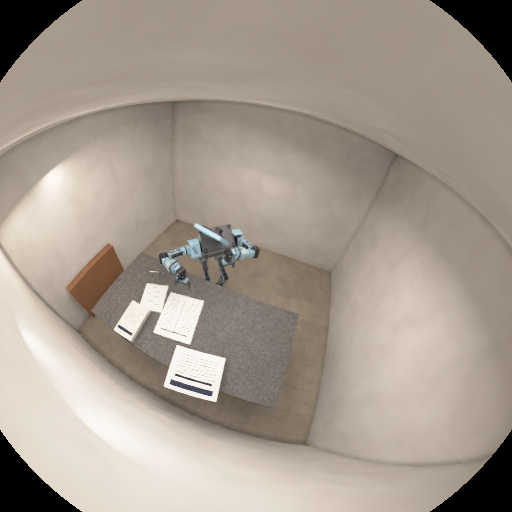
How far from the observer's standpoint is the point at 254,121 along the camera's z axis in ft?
6.888

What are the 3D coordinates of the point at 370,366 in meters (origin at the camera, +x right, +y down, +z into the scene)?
(1.011, 0.975, 1.227)

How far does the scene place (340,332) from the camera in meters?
2.114

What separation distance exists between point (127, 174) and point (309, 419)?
13.041 ft

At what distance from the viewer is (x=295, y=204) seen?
9.115 feet

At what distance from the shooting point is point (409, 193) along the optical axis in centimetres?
140.2

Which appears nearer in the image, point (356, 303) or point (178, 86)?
point (178, 86)

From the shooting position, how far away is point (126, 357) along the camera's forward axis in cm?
171.3

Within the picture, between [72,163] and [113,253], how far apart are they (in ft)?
4.569

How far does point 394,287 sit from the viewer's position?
4.468 feet

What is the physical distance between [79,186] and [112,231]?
897 millimetres

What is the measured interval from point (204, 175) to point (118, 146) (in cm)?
153.9

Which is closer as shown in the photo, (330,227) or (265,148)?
(265,148)

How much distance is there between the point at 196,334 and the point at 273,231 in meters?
2.247

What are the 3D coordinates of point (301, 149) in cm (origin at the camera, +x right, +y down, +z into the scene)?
(61.7, -144.3, 219.4)

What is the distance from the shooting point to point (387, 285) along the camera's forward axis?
58.56 inches

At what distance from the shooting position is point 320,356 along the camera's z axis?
7.280 feet

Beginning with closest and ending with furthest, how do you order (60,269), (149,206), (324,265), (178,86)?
(178,86)
(60,269)
(149,206)
(324,265)

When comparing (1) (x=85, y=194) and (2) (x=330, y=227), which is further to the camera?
(2) (x=330, y=227)

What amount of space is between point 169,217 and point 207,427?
3.544 metres

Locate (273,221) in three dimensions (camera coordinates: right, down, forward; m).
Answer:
(0.296, -0.583, 3.108)

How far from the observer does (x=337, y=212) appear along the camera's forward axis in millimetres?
2627

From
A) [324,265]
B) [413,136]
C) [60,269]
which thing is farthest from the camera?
[324,265]
